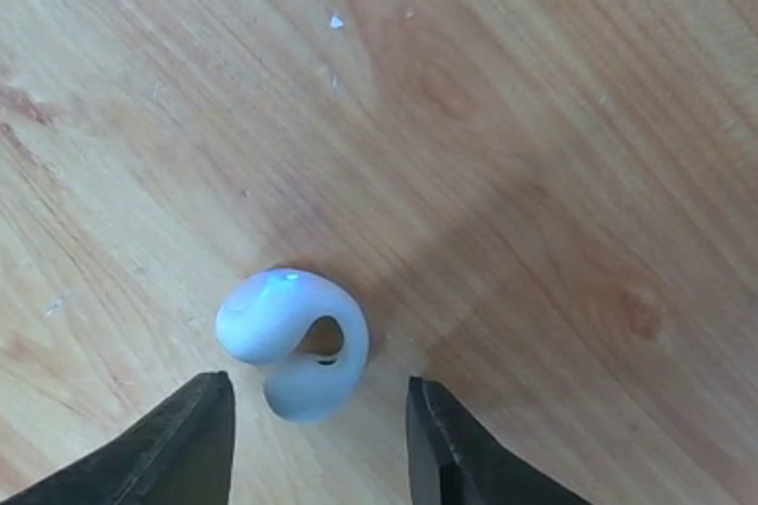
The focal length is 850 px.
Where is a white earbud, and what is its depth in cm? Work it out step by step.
Location: (285, 298)
Edge pixels: (254, 277), (346, 397)
Size in pixels = √((346 - 254)² + (397 - 277)²) = 151 px
Actual size ≈ 2.7 cm
Distance = focal length · actual size / size in pixels = 850 · 2.7 / 151 = 15.2 cm
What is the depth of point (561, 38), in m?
0.115
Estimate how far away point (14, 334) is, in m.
0.172
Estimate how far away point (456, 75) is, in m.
0.122
